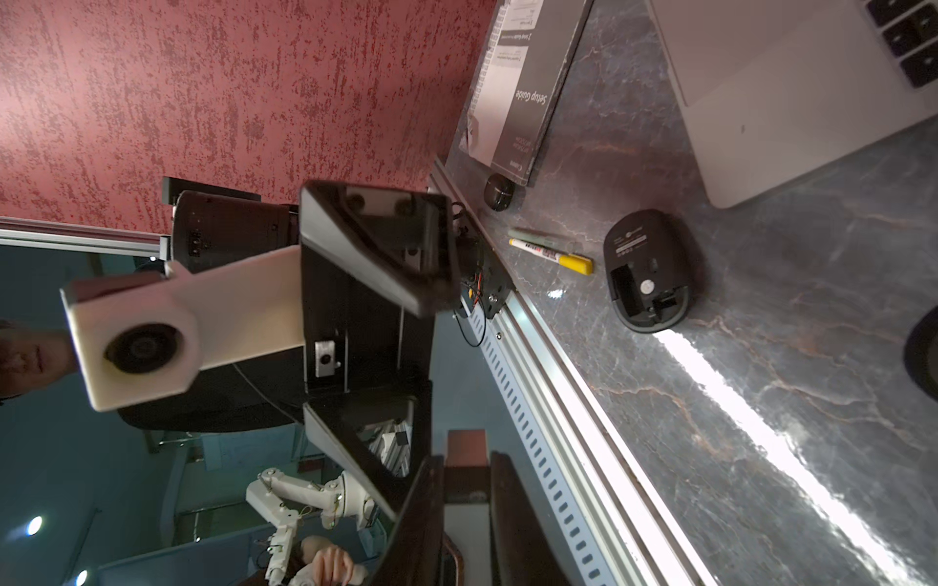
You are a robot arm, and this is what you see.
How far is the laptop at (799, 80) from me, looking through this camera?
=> 7.9 in
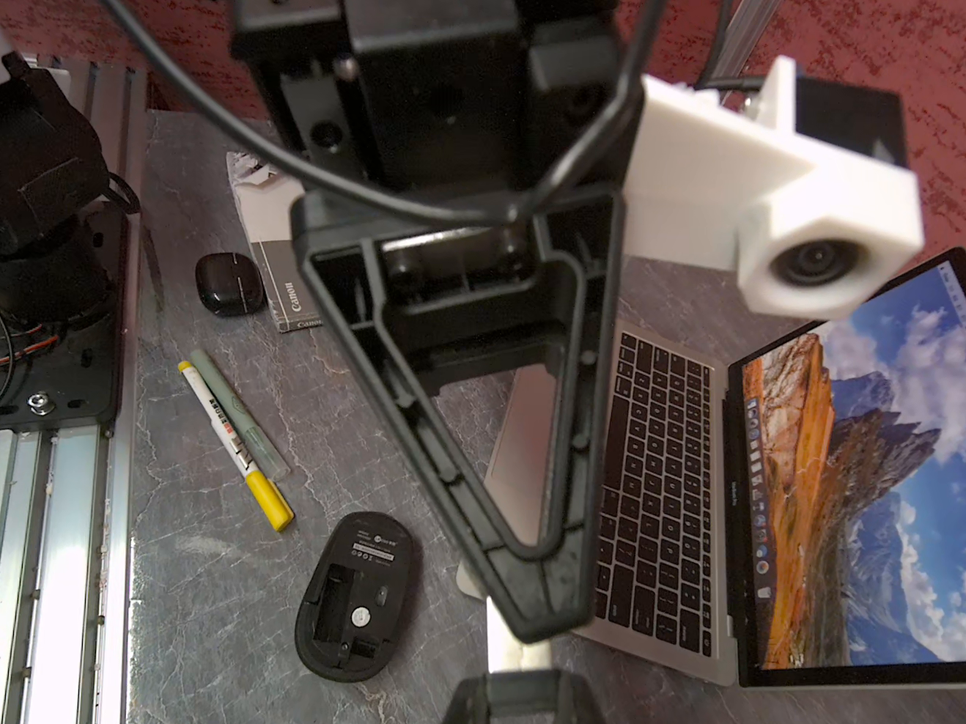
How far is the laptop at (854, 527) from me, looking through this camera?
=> 13.5 in
